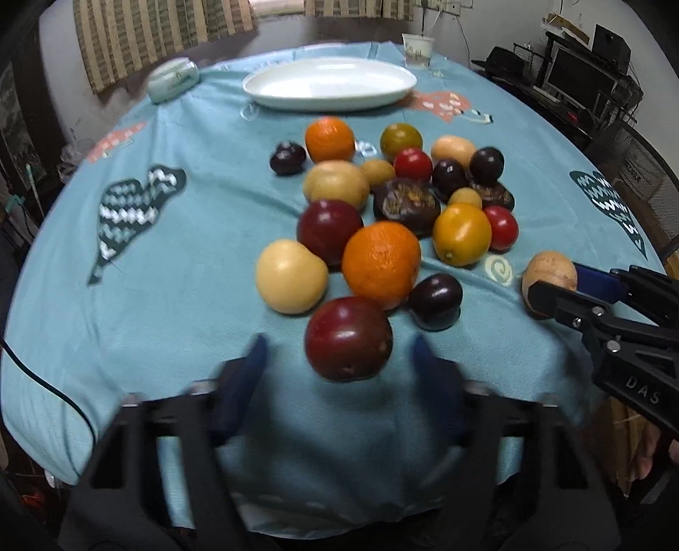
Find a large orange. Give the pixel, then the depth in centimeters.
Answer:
(381, 264), 11.8 centimeters

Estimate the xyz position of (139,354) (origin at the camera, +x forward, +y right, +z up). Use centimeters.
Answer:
(12.3, -12.7, -5.5)

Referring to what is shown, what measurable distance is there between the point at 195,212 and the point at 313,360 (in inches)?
6.36

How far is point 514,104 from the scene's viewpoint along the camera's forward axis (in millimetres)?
336

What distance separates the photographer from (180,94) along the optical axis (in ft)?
1.375

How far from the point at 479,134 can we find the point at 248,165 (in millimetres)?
270

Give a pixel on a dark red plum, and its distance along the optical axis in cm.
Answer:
(348, 338), 10.0 cm

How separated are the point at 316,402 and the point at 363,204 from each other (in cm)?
12.6

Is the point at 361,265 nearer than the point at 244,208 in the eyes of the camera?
Yes

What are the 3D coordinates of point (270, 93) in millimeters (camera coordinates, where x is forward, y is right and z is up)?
(321, -105, 266)

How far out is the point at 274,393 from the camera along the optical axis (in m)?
0.116

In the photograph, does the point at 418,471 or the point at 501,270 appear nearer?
the point at 418,471

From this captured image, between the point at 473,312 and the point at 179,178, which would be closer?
the point at 473,312

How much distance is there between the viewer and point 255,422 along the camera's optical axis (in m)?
0.106

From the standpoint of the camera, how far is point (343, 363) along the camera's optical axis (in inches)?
3.98

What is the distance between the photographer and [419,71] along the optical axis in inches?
16.04

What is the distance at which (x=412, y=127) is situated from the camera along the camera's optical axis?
0.201 m

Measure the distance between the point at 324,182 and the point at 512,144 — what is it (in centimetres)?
26.7

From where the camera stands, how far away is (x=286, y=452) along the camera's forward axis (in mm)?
98
